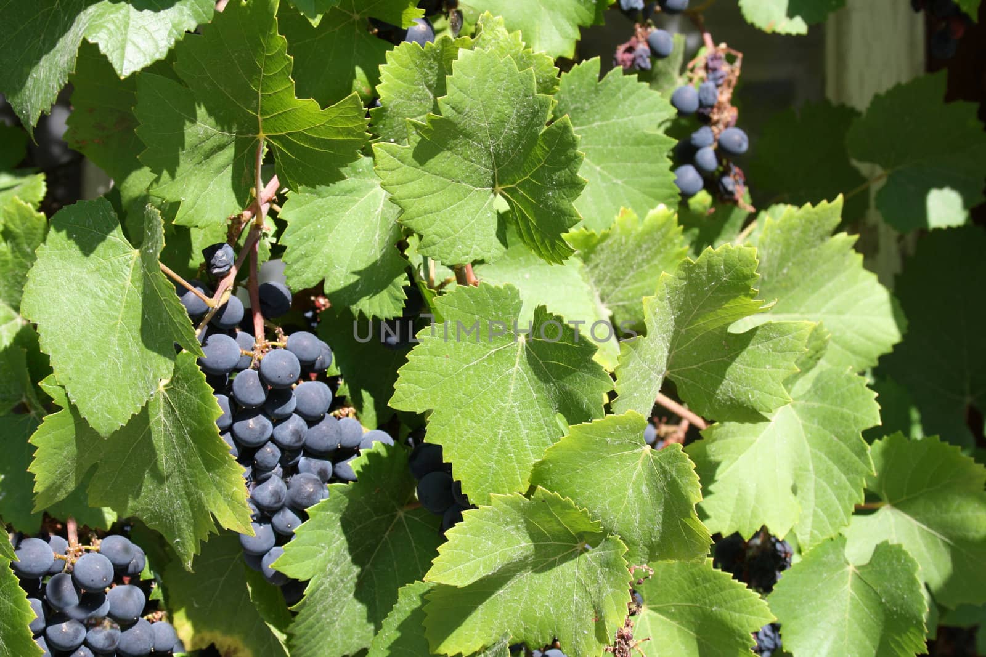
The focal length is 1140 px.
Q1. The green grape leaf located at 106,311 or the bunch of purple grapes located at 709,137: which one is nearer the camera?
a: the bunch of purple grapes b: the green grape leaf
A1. b

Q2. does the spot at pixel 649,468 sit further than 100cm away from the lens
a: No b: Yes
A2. a

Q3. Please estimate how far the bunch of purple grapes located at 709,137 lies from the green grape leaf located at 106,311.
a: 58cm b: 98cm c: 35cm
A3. c

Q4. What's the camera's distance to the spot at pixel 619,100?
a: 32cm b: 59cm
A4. b

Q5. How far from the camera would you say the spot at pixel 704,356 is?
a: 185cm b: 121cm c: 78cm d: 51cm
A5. d

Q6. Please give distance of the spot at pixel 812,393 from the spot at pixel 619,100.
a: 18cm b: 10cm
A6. a

